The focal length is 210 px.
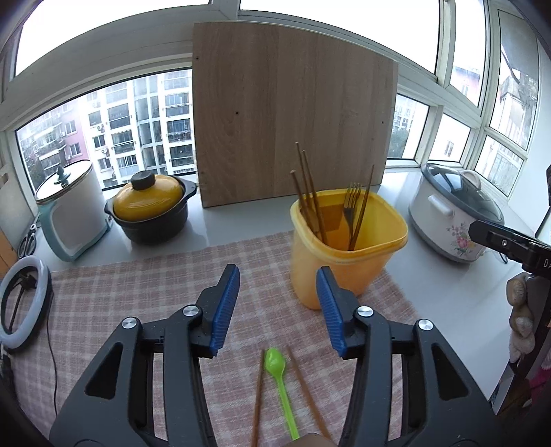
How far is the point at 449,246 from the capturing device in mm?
351

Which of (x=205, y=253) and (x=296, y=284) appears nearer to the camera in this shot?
(x=296, y=284)

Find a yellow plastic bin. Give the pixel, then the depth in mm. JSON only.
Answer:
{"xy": [348, 254], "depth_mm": 197}

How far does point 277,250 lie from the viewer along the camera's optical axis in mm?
385

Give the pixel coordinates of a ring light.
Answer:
[24, 303]

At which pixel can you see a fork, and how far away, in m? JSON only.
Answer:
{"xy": [350, 210], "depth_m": 0.304}

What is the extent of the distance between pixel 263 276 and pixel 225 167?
0.24 metres

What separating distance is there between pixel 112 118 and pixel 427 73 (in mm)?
1116

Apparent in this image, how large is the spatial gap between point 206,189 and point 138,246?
0.19 metres

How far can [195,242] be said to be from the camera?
1.253 feet

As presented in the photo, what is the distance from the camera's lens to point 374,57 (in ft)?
1.32

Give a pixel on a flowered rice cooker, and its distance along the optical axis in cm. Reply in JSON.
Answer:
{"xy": [455, 220], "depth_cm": 32.4}

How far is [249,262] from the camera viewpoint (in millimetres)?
357

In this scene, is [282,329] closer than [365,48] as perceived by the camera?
Yes

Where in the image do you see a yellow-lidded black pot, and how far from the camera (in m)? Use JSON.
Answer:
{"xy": [150, 210], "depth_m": 0.320}

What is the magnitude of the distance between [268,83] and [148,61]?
26.4 cm

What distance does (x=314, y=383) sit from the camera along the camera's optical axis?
0.670ft

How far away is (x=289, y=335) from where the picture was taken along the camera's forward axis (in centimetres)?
25.9

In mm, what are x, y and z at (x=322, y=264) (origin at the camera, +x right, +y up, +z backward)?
(49, -50, -217)

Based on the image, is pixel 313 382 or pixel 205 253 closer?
pixel 313 382

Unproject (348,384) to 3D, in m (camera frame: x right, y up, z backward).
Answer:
(0.093, -0.217, -0.198)

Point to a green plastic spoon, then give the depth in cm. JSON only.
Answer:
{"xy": [280, 378], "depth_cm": 20.6}

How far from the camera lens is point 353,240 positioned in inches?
11.82
